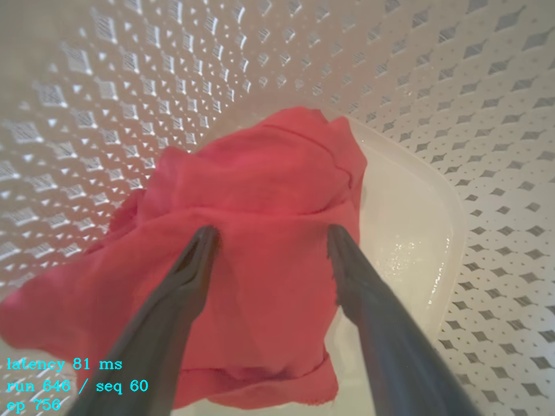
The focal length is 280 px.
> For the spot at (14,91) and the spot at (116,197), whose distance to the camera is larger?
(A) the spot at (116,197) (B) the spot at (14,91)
A
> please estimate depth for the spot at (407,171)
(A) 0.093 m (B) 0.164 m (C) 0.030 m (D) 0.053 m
B
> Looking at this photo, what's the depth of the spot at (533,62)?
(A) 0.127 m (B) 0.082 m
B
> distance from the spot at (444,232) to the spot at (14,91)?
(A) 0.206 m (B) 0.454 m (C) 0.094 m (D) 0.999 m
A
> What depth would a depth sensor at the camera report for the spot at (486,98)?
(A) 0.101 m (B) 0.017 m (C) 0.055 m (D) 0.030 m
A
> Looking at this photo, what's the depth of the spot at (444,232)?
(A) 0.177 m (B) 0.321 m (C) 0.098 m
A
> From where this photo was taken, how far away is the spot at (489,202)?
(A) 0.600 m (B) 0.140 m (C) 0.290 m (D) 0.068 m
B
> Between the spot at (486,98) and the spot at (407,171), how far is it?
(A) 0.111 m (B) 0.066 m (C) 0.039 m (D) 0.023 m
B
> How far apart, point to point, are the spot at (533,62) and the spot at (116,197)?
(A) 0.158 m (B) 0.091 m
A
